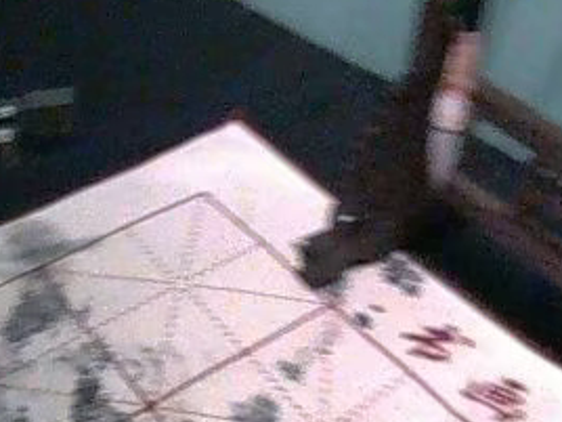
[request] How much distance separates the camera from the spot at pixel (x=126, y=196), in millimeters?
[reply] The camera is 431mm from the spot at pixel (x=126, y=196).
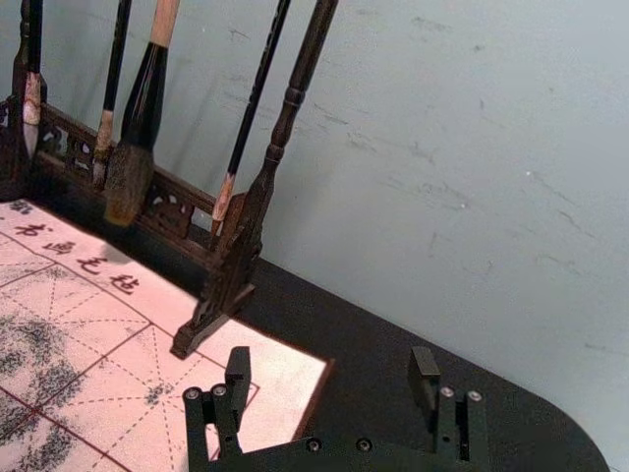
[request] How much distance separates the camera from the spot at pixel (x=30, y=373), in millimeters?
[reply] The camera is 238mm from the spot at pixel (x=30, y=373).
